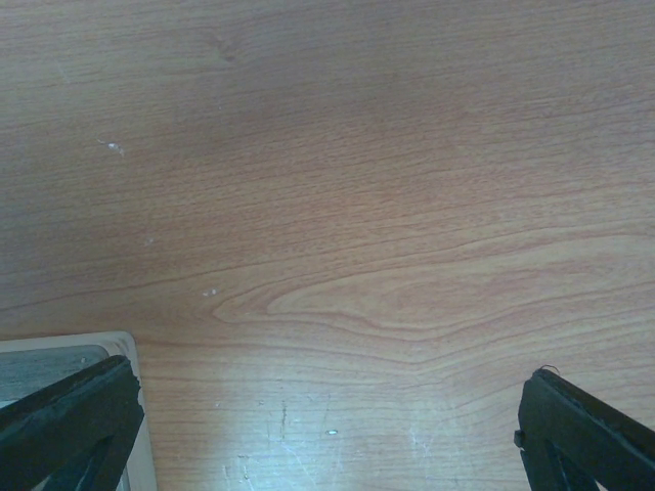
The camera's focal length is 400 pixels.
Input: Depth estimate for the point at (x=238, y=275), please. Measure in centimetres. A rough figure will do.
Output: Estimated at 19 centimetres.
Input: Depth estimate for the bench at (x=337, y=184), please. Measure in centimetres. A rough figure will do.
Output: Estimated at 18 centimetres.
Input: Depth estimate for the point at (x=465, y=405), please. Measure in centimetres. A rough figure will do.
Output: Estimated at 19 centimetres.
Input: Depth estimate for the point at (x=453, y=224), please. Measure in centimetres. A rough figure will do.
Output: Estimated at 18 centimetres.
